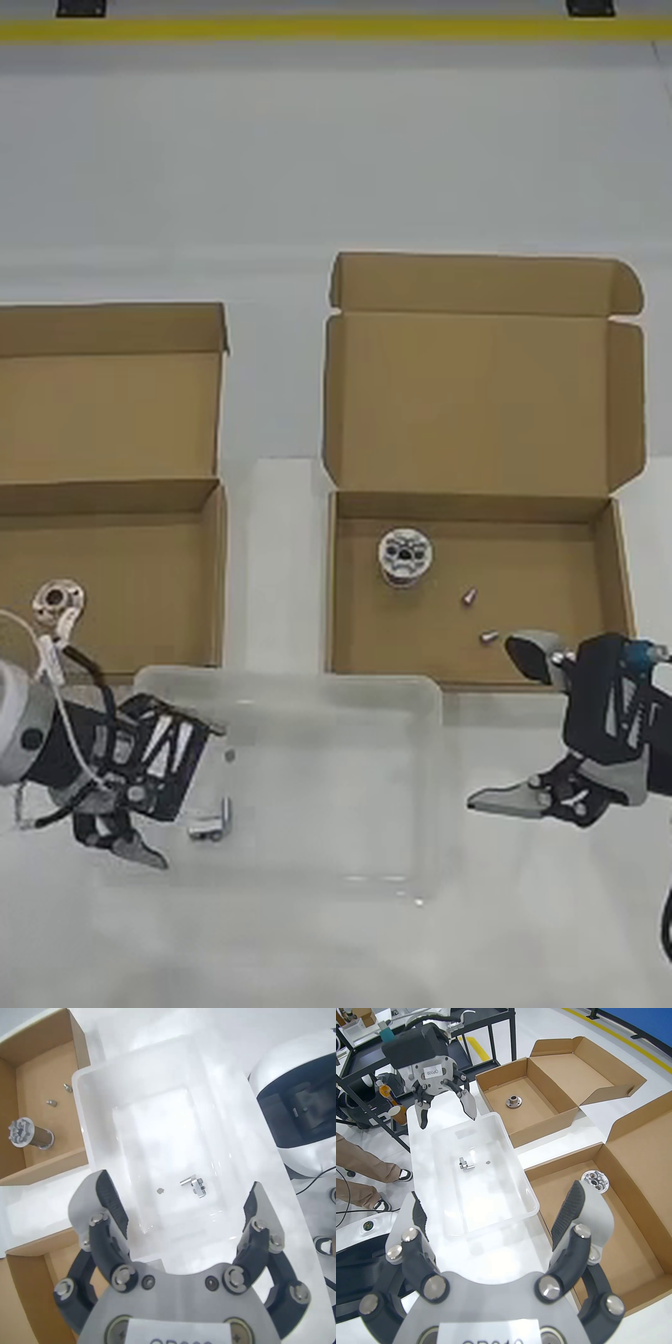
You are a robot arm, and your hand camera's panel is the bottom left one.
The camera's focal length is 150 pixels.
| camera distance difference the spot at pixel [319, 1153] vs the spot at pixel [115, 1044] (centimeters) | 22.8 |
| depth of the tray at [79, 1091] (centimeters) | 25.5 |
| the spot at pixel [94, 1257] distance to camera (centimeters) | 7.3 |
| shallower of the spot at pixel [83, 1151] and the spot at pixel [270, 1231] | spot at pixel [270, 1231] |
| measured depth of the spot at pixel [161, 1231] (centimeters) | 28.5 |
